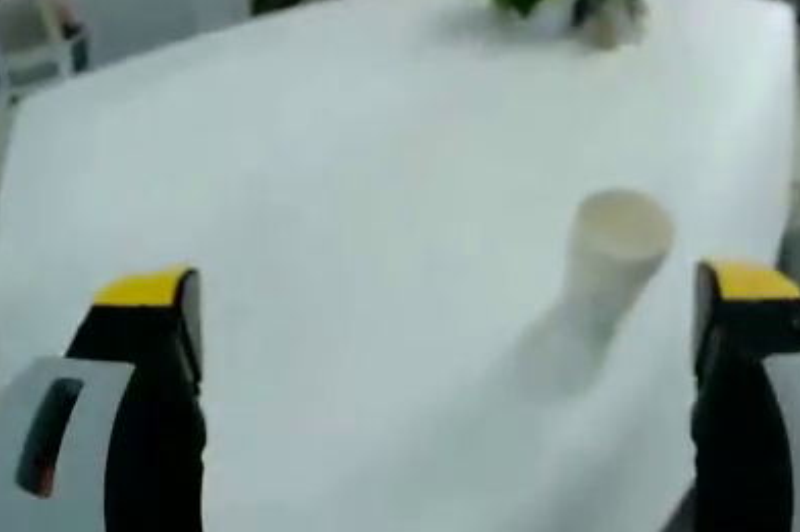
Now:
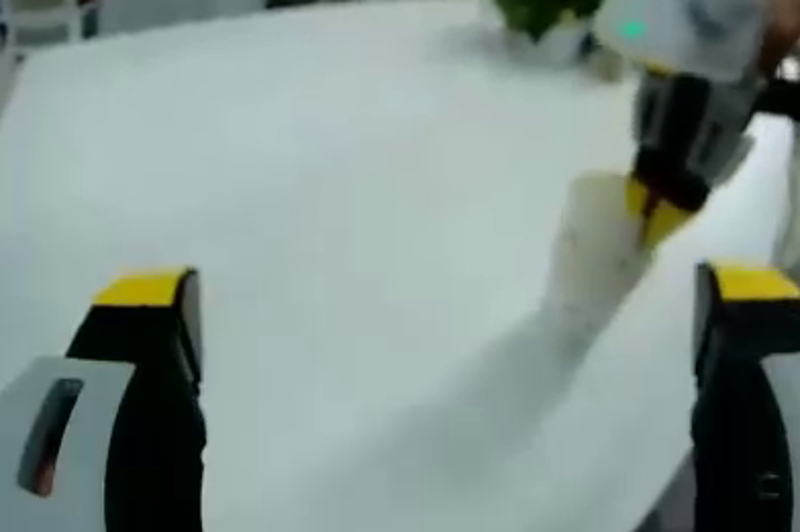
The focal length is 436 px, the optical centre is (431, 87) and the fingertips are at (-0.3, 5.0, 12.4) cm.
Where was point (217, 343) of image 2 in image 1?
[219, 346]
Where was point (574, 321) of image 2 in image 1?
[591, 306]
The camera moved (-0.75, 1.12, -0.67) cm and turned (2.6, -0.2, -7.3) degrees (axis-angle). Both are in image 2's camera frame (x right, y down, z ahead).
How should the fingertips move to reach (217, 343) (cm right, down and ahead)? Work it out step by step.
In image 1: (219, 346)
Lens distortion: too large to triangulate
Estimated depth ≈ 25.4 cm
Right of the camera ≈ -15.9 cm
Down from the camera ≈ 19.1 cm
Offset = (right, down, depth) - fingertips = (-15.9, 19.1, 25.4) - (-0.3, 5.0, 12.4) = (-15.6, 14.1, 13.0) cm
Between the fingers? no
